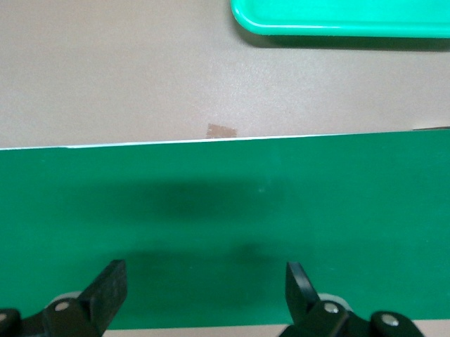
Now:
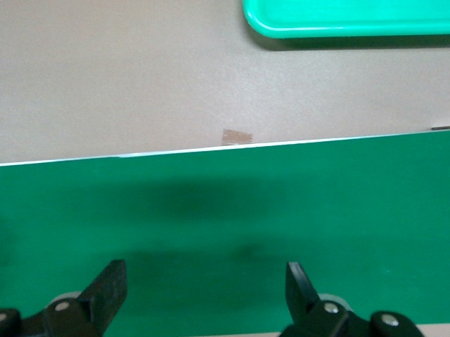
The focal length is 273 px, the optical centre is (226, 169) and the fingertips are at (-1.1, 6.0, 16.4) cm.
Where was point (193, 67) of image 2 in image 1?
[180, 60]
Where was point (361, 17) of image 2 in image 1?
[347, 17]
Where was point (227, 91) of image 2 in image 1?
[213, 86]
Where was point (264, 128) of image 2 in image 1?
[248, 124]
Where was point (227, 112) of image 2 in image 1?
[212, 107]
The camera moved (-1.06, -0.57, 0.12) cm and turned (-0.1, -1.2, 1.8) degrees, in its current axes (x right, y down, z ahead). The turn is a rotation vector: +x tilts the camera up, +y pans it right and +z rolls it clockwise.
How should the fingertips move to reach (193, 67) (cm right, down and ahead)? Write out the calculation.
Match in image 1: (180, 60)
Lens distortion: small
Without the rotation = (180, 60) rotated by (0.1, 1.2, -1.8) degrees = (182, 61)
Shift in x = 182 − 193 = -11 px
Pixels from centre = 182 − 226 = -44 px
Depth = (focal length × move right − pixels from centre × move ahead) / shift = (273 × (-1.06) − (-44) × 0.12) / (-11) = (-289.38 − (-5.28)) / (-11) = -284.1 / (-11) = 25.8 cm
Right of the camera ≈ -3.1 cm
Down from the camera ≈ -9.8 cm
From the fingertips = (right, down, depth) − fingertips = (-3.1, -9.8, 25.8) − (-1.1, 6.0, 16.4) = (-2.0, -15.8, 9.4) cm
If I closed now, would that point be between the fingertips? no
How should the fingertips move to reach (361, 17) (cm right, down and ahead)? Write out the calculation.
Match in image 1: (347, 17)
Lens distortion: small
Without the rotation = (347, 17) rotated by (0.1, 1.2, -1.8) degrees = (349, 11)
Shift in x = 349 − 361 = -12 px
Pixels from centre = 349 − 226 = 123 px
Depth = (focal length × move right − pixels from centre × move ahead) / shift = (273 × (-1.06) − 123 × 0.12) / (-12) = (-289.38 − 14.76) / (-12) = -304.14 / (-12) = 25.3 cm
Right of the camera ≈ 12.7 cm
Down from the camera ≈ -14.3 cm
From the fingertips = (right, down, depth) − fingertips = (12.7, -14.3, 25.3) − (-1.1, 6.0, 16.4) = (13.8, -20.3, 8.9) cm
If I closed now, would that point be between the fingertips? no
